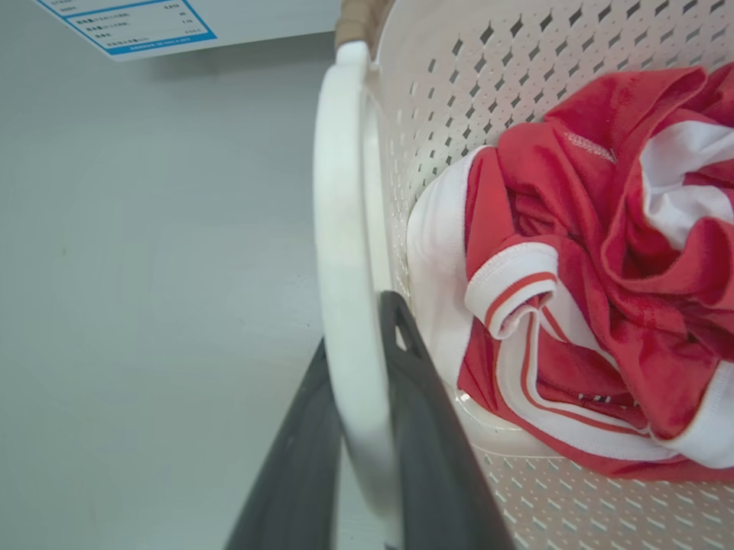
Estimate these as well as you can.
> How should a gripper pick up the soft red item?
Pinch a raised fold and lift
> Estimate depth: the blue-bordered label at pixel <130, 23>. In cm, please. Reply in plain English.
About 20.8 cm.
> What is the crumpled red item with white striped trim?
A piece of clothing
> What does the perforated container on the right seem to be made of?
Plastic
